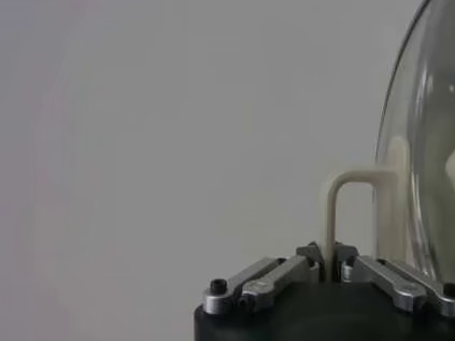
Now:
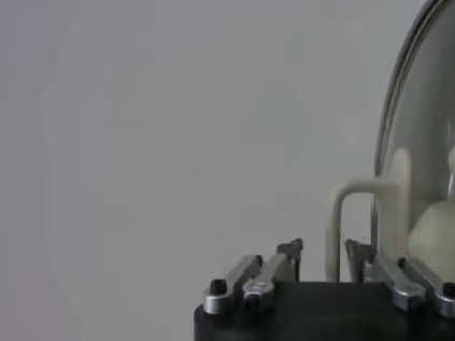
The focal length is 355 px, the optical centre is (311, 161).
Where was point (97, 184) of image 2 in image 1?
[119, 135]
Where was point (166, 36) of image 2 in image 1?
out of view
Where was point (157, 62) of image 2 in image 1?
[181, 11]
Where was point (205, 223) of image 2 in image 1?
[228, 176]
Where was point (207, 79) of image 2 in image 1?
[231, 28]
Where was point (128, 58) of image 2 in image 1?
[152, 7]
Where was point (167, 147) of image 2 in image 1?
[190, 99]
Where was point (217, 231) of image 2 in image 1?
[239, 185]
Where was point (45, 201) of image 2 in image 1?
[67, 152]
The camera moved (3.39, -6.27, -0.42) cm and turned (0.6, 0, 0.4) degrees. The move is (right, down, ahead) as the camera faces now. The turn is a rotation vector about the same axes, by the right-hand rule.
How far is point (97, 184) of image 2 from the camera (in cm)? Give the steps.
Match in image 1: (119, 135)
Lens distortion: small
Corrected for the turn = (119, 135) rotated by (-0.6, 0, -0.4) degrees = (119, 140)
Parallax in y = 140 - 184 = -44 px
Pixels from centre = 140 - 161 = -21 px
Depth = (focal length * move down - pixels from centre * move ahead) / parallax = (355 * (-6.27) - (-21) * (-0.42)) / (-44) = (-2225.85 - 8.82) / (-44) = -2234.67 / (-44) = 50.8 cm
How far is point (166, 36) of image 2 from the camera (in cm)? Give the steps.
Match in image 1: out of view, so can't triangulate
Depth by eye ≈ 49.3 cm
